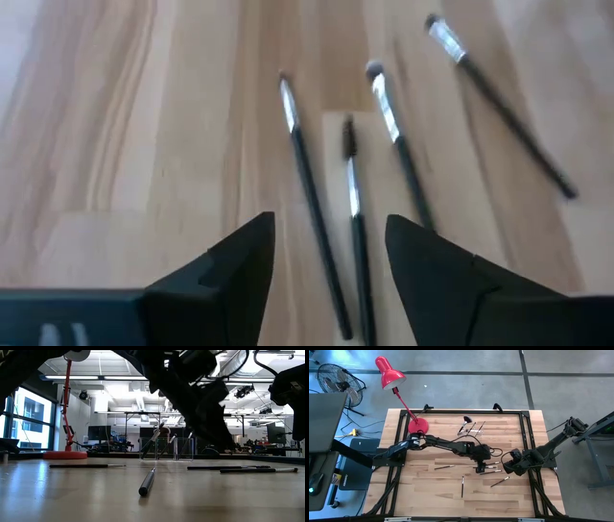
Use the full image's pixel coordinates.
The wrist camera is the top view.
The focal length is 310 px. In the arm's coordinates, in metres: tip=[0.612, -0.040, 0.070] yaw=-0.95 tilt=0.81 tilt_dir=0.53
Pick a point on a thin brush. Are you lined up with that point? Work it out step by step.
Thin brush: pixel (312, 203)
Spot straight below the gripper: (322, 255)
Gap right in the picture ≈ -0.005 m
Gap up in the picture ≈ 0.026 m
Picture right, in the arm's axes = (cos(yaw), sin(yaw)) = (cos(-0.95), sin(-0.95)) = (0.582, -0.813)
Picture up, in the arm's axes = (-sin(yaw), cos(yaw)) = (0.813, 0.582)
Move = gap right × picture right + gap up × picture up = -0.005 × (0.582, -0.813) + 0.026 × (0.813, 0.582) = (0.018, 0.019) m
New position = tip + move = (0.612, -0.040) + (0.018, 0.019) = (0.630, -0.021) m
Length of the move = √(0.018² + 0.019²) = 0.026 m
Lined up (within 0.02 m)? 0.026 ≥ 0.02, so no
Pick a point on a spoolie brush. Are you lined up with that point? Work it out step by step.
Spoolie brush: pixel (355, 221)
Spot straight below the gripper: (322, 255)
Gap right in the picture ≈ 0.017 m
Gap up in the picture ≈ 0.016 m
Picture right, in the arm's axes = (cos(yaw), sin(yaw)) = (cos(-0.95), sin(-0.95)) = (0.582, -0.813)
Picture up, in the arm's axes = (-sin(yaw), cos(yaw)) = (0.813, 0.582)
Move = gap right × picture right + gap up × picture up = 0.017 × (0.582, -0.813) + 0.016 × (0.813, 0.582) = (0.023, -0.005) m
New position = tip + move = (0.612, -0.040) + (0.023, -0.005) = (0.635, -0.045) m
Length of the move = √(0.023² + (-0.005)²) = 0.024 m
Lined up (within 0.02 m)? 0.024 ≥ 0.02, so no
